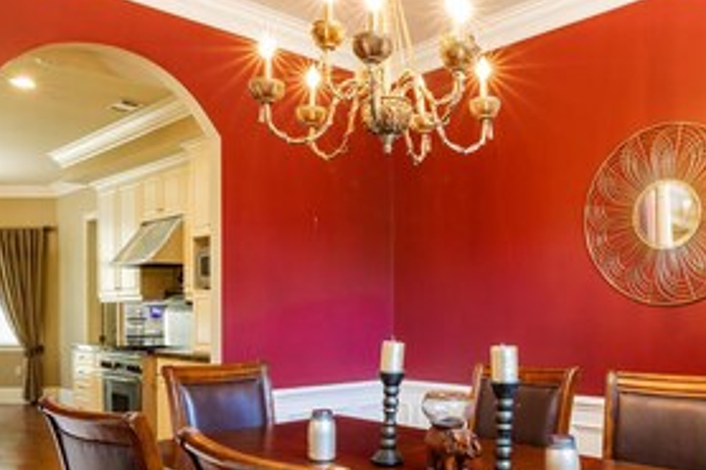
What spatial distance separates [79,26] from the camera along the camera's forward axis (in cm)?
332

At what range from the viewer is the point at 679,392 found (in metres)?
2.02

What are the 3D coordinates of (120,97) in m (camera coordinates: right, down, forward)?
(-1.73, -0.99, 5.37)

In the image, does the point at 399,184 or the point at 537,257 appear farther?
the point at 399,184

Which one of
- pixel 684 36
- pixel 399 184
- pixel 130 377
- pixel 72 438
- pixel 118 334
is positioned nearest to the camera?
pixel 72 438

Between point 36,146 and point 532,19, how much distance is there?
5.11 meters

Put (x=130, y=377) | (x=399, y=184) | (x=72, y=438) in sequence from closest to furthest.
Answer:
(x=72, y=438)
(x=399, y=184)
(x=130, y=377)

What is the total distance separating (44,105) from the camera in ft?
18.3

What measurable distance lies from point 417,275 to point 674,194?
1.67 metres

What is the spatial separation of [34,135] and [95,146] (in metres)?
0.52

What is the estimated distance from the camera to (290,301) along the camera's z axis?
3.90 meters

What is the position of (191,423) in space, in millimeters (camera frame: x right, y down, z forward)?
(-582, 697, 2425)

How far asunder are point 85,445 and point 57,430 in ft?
0.54

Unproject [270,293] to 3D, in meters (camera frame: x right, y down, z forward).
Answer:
(-0.45, 0.35, 3.82)

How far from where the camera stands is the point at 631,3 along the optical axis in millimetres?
3322

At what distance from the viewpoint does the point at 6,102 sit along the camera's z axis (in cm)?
553

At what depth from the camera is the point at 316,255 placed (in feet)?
13.3

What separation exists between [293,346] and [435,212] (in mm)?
1207

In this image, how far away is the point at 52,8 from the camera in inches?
128

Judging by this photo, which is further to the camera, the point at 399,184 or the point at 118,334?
the point at 118,334

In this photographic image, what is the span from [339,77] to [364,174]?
0.60 metres

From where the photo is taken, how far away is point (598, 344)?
3.25 metres

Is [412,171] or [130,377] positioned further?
[130,377]
